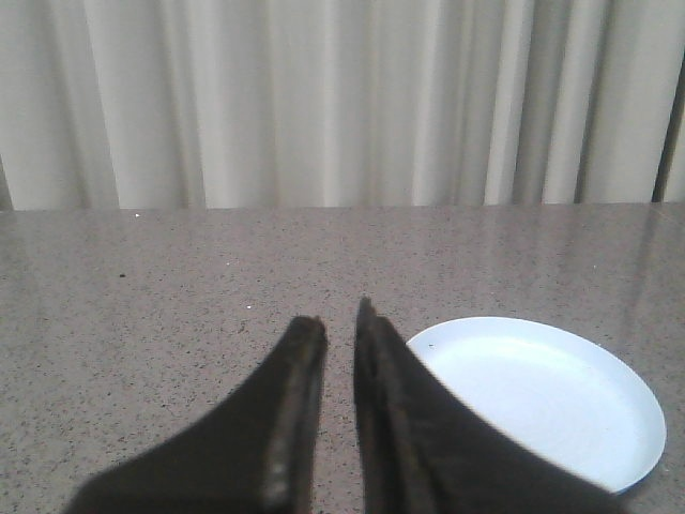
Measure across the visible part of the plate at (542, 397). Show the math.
Physical span ~ 18.0 cm
Opposite edges: (443, 322), (660, 458)
Apparent span = sqrt((660 - 443)**2 + (458 - 322)**2) = 256 px
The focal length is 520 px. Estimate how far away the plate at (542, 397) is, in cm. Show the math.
Distance from the camera = focal length * physical span / apparent span = 520 * 18.0 / 256 = 36.6 cm
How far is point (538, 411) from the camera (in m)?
0.384
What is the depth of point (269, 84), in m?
0.740
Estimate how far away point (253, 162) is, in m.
0.771
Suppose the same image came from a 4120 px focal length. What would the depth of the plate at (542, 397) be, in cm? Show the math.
Distance from the camera = focal length * physical span / apparent span = 4120 * 18.0 / 256 = 289.7 cm
